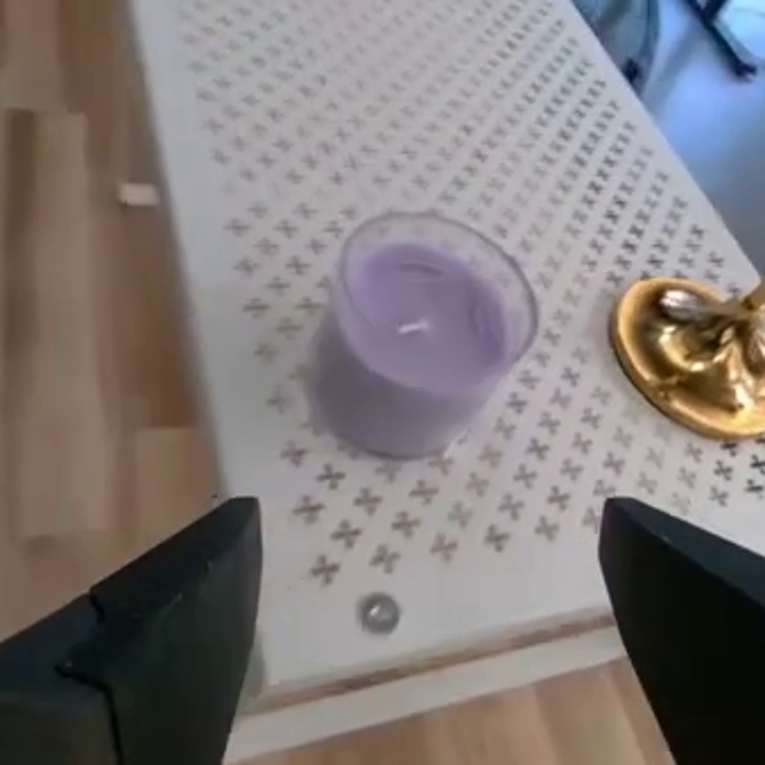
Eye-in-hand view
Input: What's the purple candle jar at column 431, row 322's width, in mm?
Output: 46 mm wide.
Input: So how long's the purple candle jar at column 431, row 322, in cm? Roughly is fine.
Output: My estimate is 7 cm.
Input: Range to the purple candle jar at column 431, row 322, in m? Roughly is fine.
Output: That's 0.18 m.
